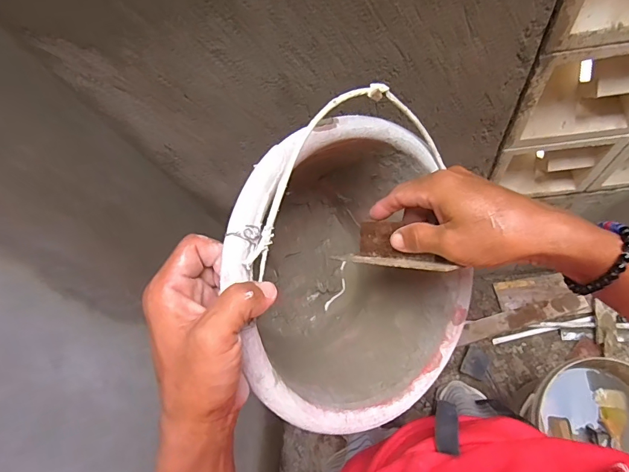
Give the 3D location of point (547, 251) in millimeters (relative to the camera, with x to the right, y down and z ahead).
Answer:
(156, 10, 267)

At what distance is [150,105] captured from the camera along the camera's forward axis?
0.516m

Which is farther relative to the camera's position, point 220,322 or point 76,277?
point 76,277

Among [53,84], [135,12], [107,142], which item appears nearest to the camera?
[135,12]

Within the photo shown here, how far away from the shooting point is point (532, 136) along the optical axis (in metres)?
0.582

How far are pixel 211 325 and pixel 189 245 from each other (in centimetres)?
5.8

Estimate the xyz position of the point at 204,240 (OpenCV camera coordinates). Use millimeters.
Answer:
(-70, 3, 279)

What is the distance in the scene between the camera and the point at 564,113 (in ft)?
1.875

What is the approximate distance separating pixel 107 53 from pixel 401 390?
43.5 cm

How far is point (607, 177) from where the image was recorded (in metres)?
0.710

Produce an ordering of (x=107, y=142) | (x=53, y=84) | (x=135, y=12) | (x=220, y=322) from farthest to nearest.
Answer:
(x=107, y=142) → (x=53, y=84) → (x=135, y=12) → (x=220, y=322)

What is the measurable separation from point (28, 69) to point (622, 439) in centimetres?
123.8

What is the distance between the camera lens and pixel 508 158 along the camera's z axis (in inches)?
25.15

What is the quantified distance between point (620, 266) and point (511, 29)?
272 millimetres

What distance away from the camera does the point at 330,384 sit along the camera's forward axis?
373 millimetres

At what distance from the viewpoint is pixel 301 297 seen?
1.583 feet

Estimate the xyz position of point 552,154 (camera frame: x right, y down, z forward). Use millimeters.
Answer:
(397, -136, 662)

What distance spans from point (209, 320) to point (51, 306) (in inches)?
12.51

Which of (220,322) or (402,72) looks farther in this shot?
(402,72)

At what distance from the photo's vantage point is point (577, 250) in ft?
0.864

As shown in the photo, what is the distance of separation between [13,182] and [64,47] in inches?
5.51

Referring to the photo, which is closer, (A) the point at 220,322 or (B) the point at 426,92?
(A) the point at 220,322

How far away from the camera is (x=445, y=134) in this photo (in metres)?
0.573
